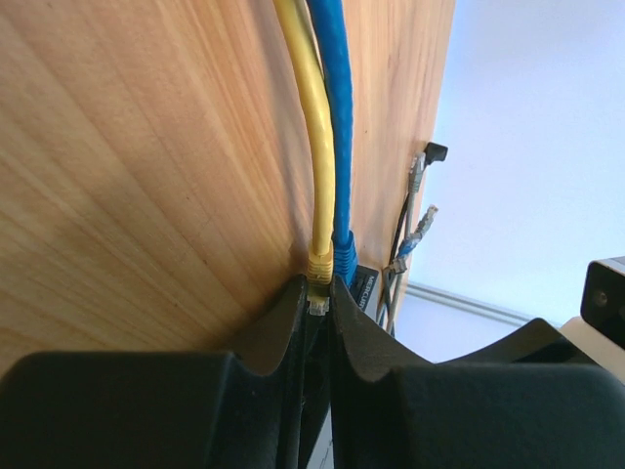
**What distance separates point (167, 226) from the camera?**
Approximately 2.8 in.

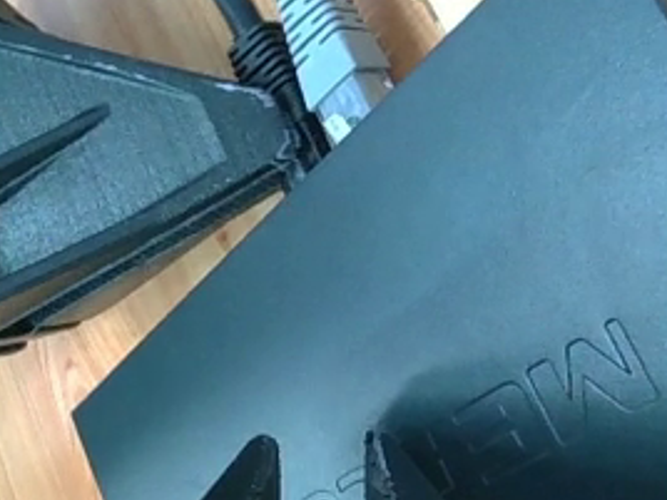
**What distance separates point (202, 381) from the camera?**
Approximately 7.0 in.

